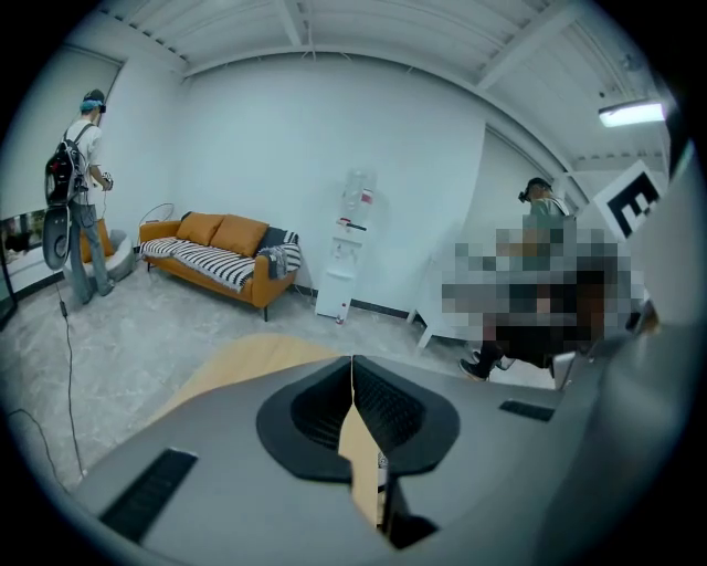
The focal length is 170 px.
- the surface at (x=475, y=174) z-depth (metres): 1.35
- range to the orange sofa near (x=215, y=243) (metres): 1.34
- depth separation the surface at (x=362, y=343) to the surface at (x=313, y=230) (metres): 0.26
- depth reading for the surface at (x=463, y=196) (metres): 1.43
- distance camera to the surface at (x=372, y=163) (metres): 1.37
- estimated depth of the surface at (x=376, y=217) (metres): 1.53
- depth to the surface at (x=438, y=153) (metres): 1.31
